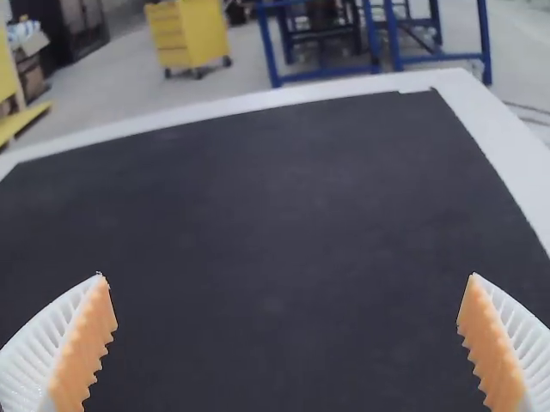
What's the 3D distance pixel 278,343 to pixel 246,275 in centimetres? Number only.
11.4
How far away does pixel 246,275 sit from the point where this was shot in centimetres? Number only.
50.9
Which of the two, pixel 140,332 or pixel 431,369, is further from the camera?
pixel 140,332
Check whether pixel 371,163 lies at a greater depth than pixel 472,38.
No.
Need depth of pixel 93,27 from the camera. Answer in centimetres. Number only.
555.2
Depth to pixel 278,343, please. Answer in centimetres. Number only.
41.4
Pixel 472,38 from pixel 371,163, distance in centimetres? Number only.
370.8
